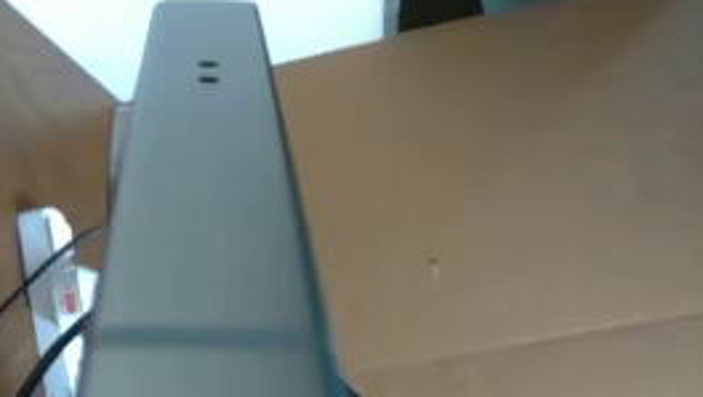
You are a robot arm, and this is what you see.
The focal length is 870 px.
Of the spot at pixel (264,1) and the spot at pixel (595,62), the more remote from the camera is the spot at pixel (595,62).
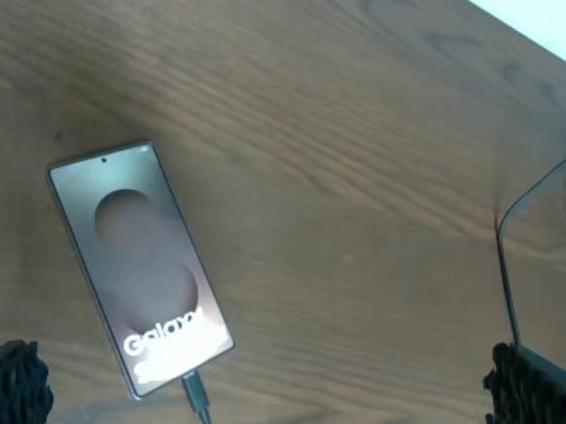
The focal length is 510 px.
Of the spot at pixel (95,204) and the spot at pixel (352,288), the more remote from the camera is the spot at pixel (352,288).
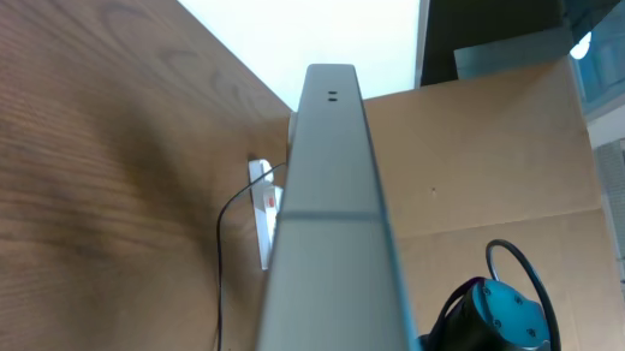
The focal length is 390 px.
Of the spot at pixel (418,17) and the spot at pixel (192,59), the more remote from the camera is the spot at pixel (418,17).
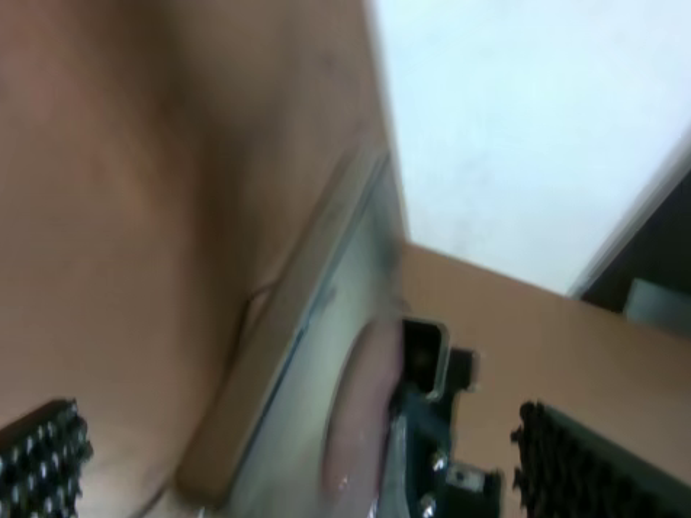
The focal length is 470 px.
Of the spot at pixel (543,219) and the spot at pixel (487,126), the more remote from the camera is the spot at pixel (543,219).
